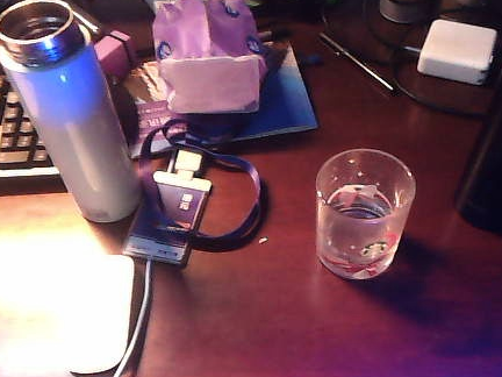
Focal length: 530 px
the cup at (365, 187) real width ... 7.0 centimeters.
